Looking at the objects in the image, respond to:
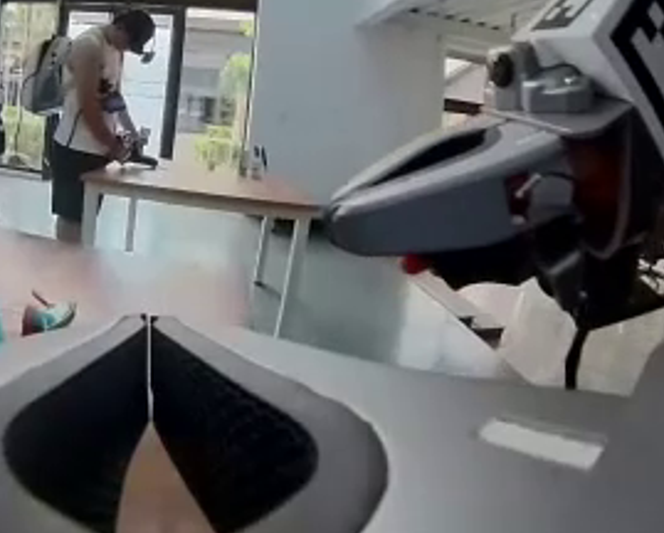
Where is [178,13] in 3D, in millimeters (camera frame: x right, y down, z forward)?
(-1516, -2814, 3334)

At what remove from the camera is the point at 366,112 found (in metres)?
4.080

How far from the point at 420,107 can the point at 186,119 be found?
2.697 m

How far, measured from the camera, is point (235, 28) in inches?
142.63

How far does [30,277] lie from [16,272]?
0.033 m

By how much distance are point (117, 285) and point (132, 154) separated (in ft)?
4.371

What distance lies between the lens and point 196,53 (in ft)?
11.827

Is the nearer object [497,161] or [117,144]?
[497,161]

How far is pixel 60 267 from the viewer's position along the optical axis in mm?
582

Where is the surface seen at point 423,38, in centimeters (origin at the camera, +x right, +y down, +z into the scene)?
(121.1, -240.5, 398.1)

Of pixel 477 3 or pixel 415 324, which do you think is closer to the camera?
pixel 415 324

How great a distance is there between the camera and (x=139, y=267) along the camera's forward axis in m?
0.686

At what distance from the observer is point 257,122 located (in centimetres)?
378.1

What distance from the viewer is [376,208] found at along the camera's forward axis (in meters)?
0.160

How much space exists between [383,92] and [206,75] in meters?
2.022

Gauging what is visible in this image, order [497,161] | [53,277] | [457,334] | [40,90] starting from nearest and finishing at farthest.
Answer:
1. [497,161]
2. [53,277]
3. [40,90]
4. [457,334]

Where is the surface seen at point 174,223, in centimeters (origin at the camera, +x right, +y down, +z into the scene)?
(-142.3, -35.3, 331.0)

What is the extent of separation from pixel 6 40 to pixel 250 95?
3304mm

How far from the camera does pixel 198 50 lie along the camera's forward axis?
3601mm

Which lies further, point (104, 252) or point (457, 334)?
point (457, 334)

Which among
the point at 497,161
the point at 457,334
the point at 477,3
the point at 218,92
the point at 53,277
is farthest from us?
the point at 218,92

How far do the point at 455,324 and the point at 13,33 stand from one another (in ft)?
18.070

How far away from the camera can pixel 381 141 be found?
4.250 meters
